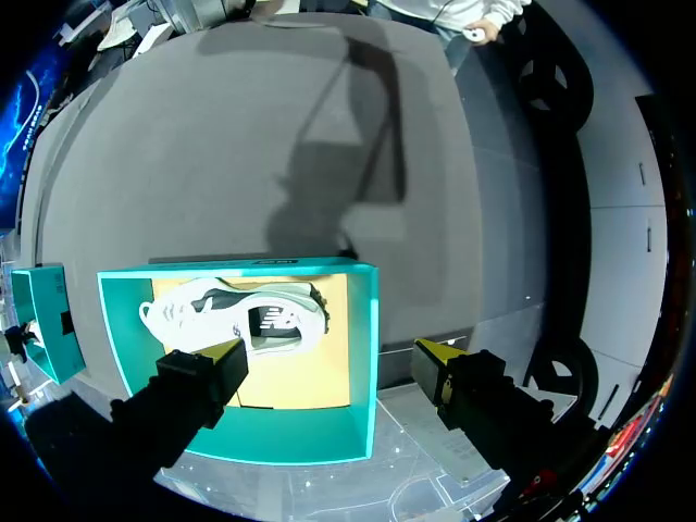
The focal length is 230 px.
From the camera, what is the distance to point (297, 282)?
1.140ft

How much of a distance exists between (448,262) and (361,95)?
35.8 centimetres

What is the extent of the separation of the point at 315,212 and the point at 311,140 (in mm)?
125

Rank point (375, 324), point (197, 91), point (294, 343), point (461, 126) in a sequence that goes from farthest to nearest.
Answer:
point (461, 126), point (197, 91), point (294, 343), point (375, 324)

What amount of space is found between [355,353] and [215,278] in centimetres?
24.0

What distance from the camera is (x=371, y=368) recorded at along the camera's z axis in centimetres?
24.2

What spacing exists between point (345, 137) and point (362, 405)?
1.384ft

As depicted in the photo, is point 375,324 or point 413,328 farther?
point 413,328

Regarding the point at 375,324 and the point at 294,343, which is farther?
the point at 294,343

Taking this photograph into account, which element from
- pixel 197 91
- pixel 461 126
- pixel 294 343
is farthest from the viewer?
pixel 461 126

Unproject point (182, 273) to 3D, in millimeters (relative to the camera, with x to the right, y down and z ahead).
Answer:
(-167, 14, 201)

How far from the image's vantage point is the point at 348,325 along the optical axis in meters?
0.363

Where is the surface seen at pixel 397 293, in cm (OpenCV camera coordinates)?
(9.8, 5.6, 38.6)

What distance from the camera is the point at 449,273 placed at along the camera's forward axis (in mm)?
400

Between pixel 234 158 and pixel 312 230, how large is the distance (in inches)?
7.26

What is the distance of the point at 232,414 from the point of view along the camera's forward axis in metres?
0.322

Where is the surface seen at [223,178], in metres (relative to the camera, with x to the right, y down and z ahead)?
(-0.194, -0.135, 0.330)

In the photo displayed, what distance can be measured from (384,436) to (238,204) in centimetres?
45.8

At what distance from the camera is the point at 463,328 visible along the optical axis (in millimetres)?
416

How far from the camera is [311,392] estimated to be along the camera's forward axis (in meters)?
0.367

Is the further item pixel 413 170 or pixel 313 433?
pixel 413 170

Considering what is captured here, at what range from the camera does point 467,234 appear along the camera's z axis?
15.82 inches

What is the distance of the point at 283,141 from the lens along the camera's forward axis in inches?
13.40
